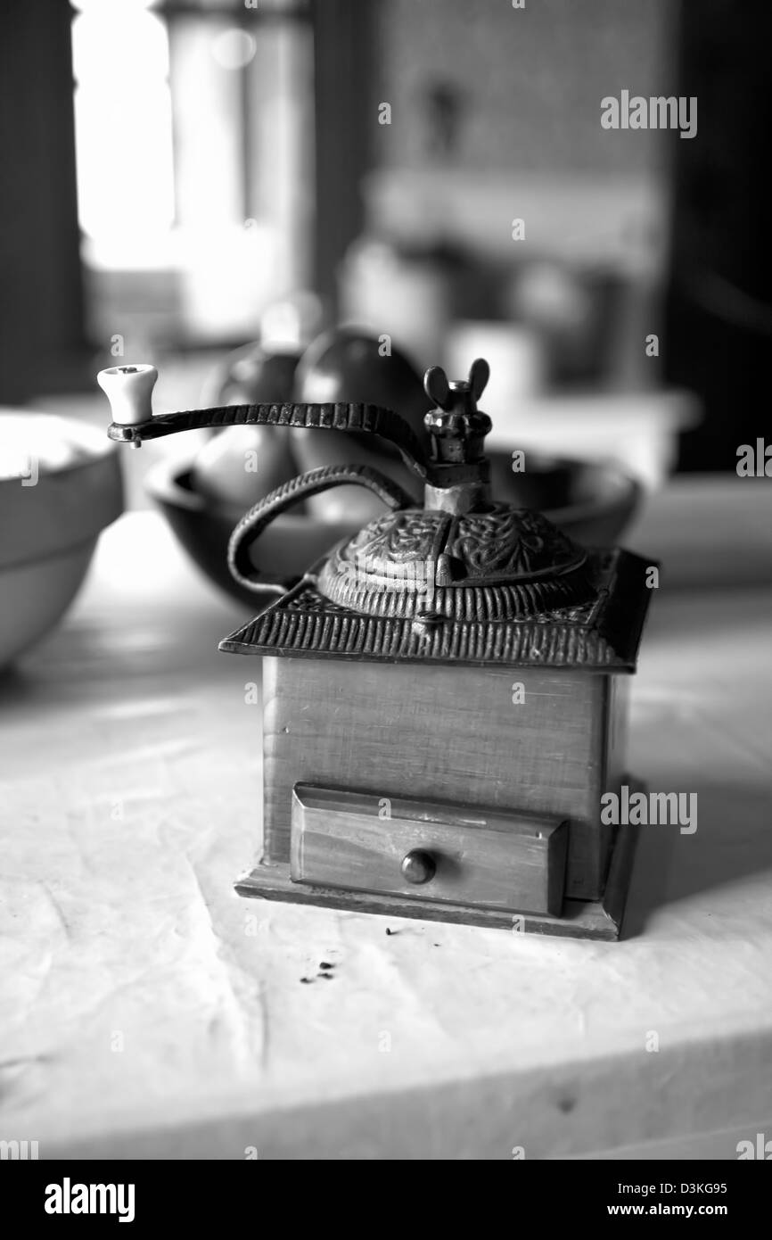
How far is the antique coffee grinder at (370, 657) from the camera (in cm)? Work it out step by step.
Opposite edges: (479, 359), (475, 926)
Real size ≈ 29.9 cm
Size in pixels = √((479 − 475)² + (926 − 359)²) = 567 px
Focal length ≈ 1270 px
Depth = focal length × real size / size in pixels = 1270 × 29.9 / 567 = 67.0 cm
